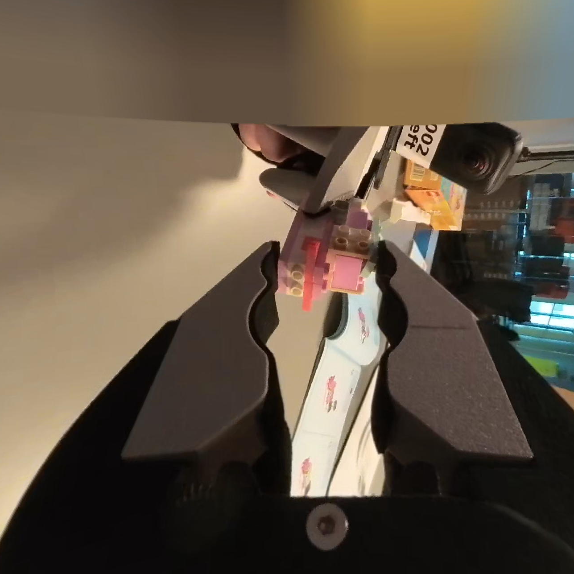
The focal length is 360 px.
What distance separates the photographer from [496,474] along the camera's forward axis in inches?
2.24

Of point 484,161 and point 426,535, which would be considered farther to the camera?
point 484,161

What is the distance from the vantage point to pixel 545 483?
0.179 feet

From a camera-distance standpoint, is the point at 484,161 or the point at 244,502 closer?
the point at 244,502

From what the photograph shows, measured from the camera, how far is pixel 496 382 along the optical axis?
0.235ft

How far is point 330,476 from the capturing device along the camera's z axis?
476mm

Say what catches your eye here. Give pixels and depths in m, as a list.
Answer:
- printed sheet [337,382]: 0.458 m
- orange box [435,201]: 0.608 m

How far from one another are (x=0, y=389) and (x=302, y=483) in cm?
32.9

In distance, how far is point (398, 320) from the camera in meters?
0.096

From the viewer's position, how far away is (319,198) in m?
0.141

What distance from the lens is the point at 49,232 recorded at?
0.186 metres

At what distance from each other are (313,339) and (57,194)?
0.908 feet

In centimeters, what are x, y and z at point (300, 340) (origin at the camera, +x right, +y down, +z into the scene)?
(1.8, 5.6, 37.8)

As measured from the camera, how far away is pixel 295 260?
0.127 metres

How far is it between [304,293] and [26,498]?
8.6 centimetres

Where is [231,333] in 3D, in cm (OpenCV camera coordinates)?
(-1.3, 1.2, 9.2)

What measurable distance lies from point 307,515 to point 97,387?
0.635 feet
